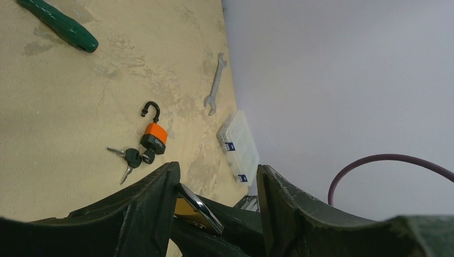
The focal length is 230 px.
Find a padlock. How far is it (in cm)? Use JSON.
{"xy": [153, 140], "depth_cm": 39.0}
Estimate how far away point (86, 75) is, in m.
0.32
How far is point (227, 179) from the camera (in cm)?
66.7
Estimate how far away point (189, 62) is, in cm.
55.2
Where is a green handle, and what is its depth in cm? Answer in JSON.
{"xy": [70, 30], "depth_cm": 28.3}
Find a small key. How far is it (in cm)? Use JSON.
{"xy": [131, 155], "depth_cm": 36.2}
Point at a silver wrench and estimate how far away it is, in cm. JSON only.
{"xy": [210, 100], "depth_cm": 61.7}
